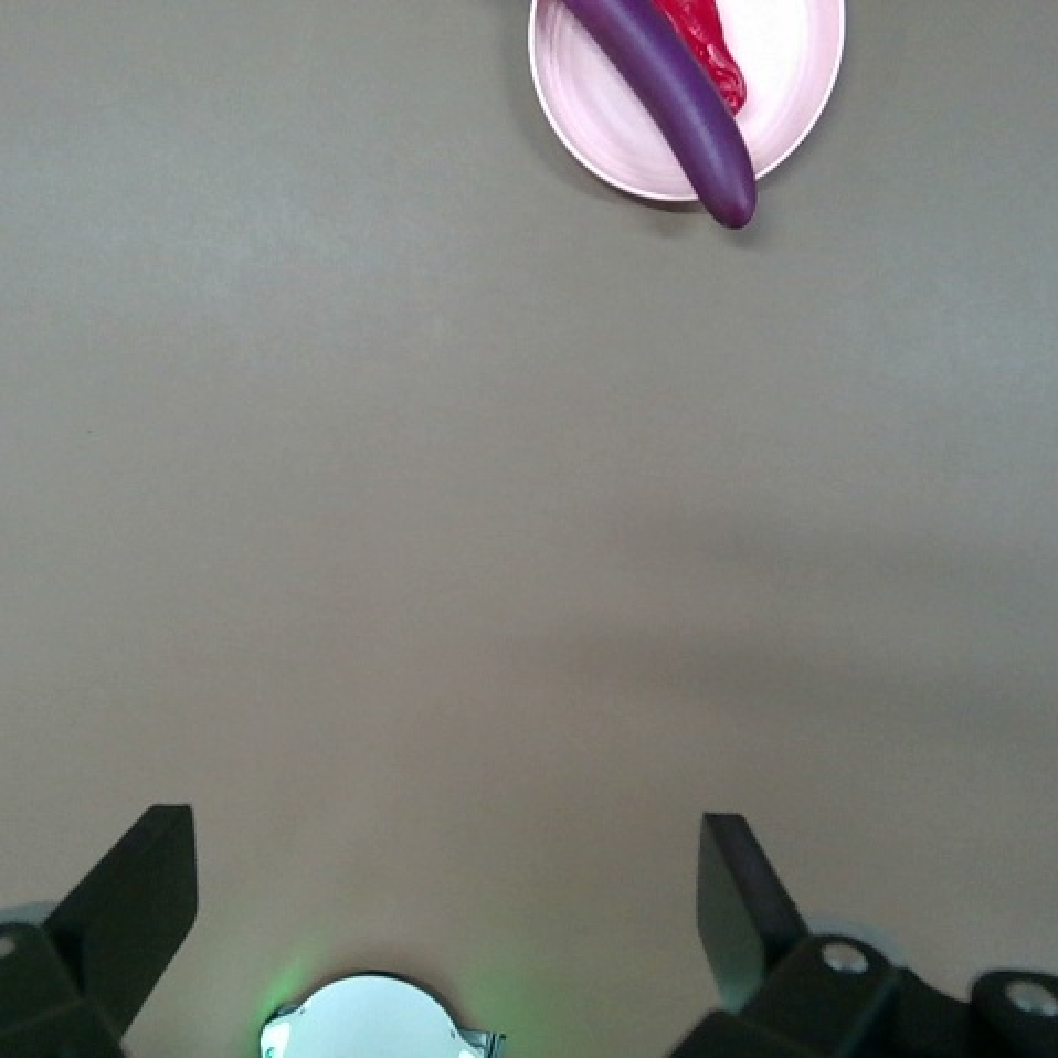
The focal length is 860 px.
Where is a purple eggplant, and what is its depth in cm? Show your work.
Position in the image: (639, 38)
Endpoints: (652, 114), (708, 75)
Size in the image = sqrt((708 - 652)^2 + (114 - 75)^2) = 68 px
Actual size: about 3.9 cm
Depth = focal length * actual size / size in the image = 860 * 3.9 / 68 = 49.3 cm
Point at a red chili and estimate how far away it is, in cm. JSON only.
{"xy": [712, 54], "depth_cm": 53.2}
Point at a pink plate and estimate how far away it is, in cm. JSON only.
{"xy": [787, 43], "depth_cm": 54.6}
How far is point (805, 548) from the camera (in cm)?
62.8
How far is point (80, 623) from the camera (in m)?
0.66
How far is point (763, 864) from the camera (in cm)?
13.0
